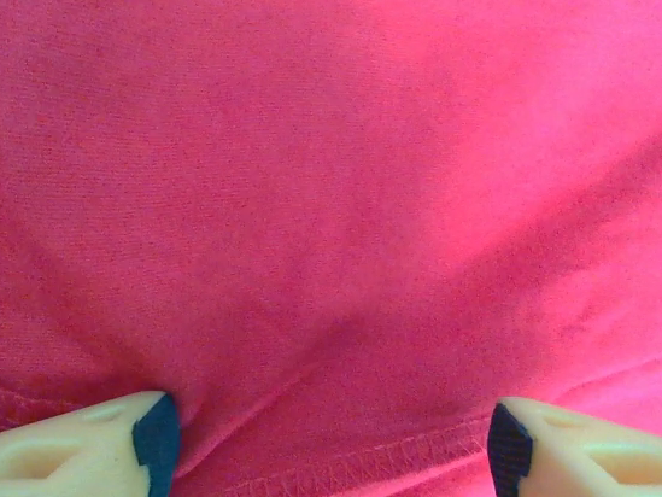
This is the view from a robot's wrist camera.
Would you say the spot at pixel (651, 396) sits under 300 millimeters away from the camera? Yep.
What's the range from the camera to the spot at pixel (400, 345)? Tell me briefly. The z-distance from the camera to the spot at pixel (400, 345) is 105 millimeters.
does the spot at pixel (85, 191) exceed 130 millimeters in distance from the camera Nope.
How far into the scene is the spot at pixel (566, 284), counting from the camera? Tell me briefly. The estimated depth of the spot at pixel (566, 284) from the camera is 112 millimeters.
